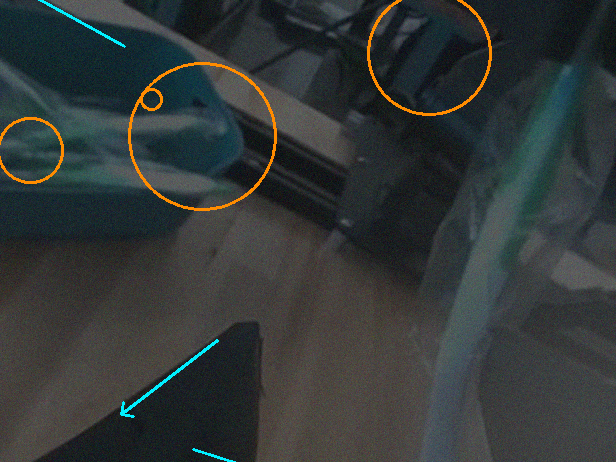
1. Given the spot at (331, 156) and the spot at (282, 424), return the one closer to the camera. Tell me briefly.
Looks like the spot at (282, 424).
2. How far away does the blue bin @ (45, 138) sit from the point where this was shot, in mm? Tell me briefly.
Close to 398 mm.
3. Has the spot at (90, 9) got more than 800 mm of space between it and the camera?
No
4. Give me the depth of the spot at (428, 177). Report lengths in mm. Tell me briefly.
About 516 mm from the camera.
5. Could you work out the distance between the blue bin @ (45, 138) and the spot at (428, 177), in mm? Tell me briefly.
Approximately 279 mm.
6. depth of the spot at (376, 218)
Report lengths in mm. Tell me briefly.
The depth is 542 mm.
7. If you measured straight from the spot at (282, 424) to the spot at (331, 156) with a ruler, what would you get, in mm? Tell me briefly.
About 305 mm.
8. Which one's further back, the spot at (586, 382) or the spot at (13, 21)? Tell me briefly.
That would be the spot at (13, 21).
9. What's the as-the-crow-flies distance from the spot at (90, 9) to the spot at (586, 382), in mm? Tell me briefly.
Around 631 mm, point to point.
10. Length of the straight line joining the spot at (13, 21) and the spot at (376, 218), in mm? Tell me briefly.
My estimate is 298 mm.
